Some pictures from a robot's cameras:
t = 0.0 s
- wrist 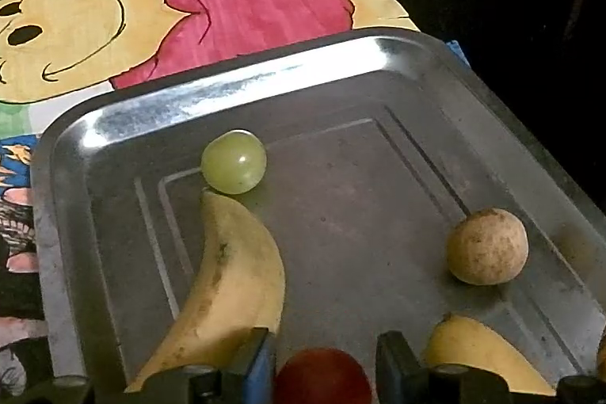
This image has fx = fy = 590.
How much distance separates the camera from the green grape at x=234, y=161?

~22.6 cm

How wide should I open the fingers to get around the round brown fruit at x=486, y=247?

~2.9 cm

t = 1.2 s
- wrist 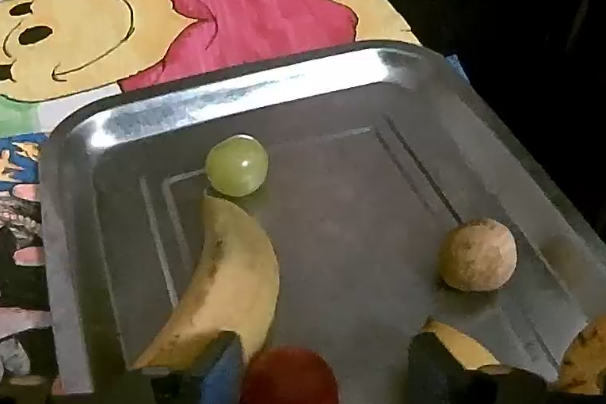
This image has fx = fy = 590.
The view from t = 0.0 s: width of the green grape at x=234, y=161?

~2.7 cm

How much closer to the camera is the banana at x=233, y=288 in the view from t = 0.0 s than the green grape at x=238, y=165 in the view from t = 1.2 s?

6.2 cm

